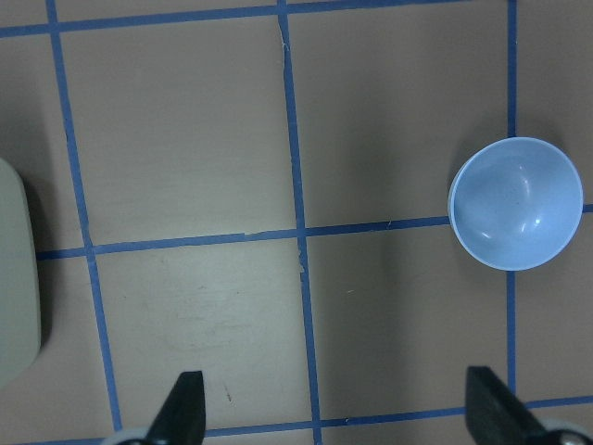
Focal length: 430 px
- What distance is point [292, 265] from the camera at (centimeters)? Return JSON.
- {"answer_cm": 50}
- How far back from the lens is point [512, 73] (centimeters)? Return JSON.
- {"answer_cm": 47}
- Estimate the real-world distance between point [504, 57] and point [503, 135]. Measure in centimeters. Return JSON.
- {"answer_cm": 8}
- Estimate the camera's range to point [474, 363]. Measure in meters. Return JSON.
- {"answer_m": 0.52}
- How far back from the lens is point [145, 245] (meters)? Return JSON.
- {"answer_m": 0.49}
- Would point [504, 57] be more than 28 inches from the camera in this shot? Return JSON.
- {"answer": false}
